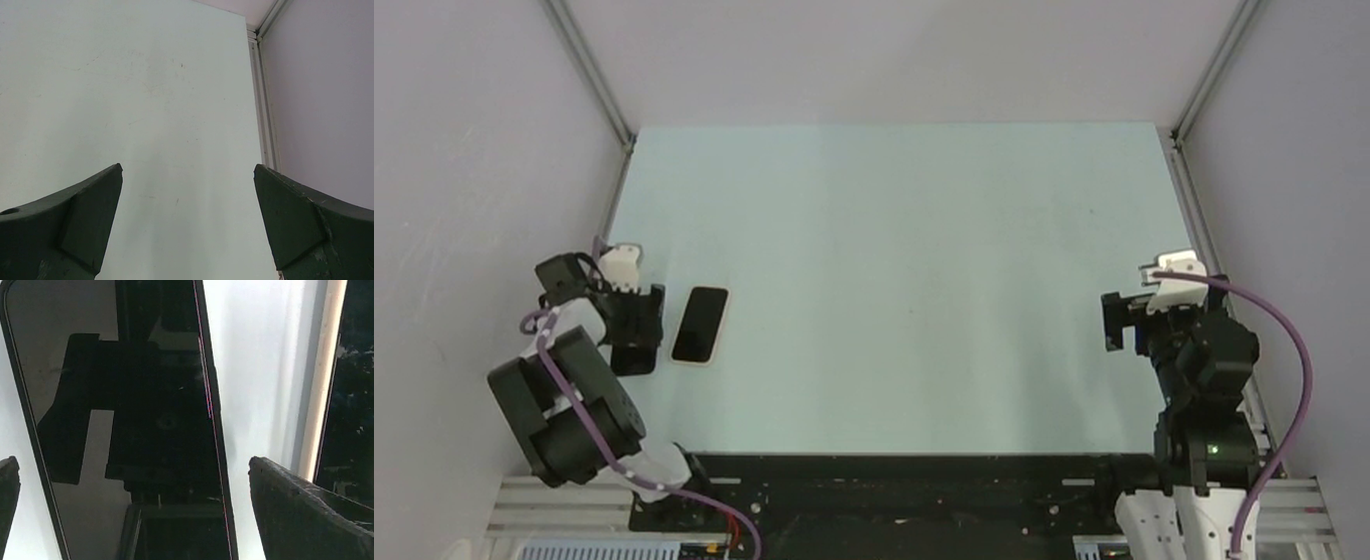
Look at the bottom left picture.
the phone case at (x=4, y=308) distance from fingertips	7.4 centimeters
